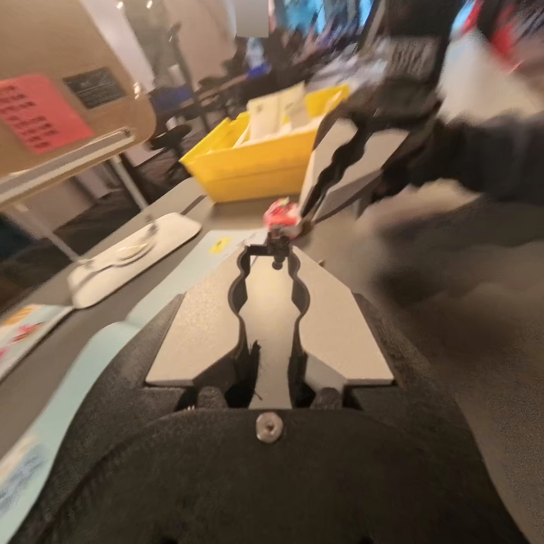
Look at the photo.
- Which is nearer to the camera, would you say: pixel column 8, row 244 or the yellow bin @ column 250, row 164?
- The yellow bin @ column 250, row 164 is nearer the lens.
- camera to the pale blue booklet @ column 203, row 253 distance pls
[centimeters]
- Roughly 35.6 cm.
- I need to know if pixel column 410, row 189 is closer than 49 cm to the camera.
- Yes.
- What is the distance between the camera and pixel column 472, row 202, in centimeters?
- The depth is 27.1 cm.
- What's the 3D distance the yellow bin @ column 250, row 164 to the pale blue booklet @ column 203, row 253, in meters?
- I'd say 0.170 m.
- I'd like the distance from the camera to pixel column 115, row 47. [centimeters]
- Estimated at 388.1 cm.
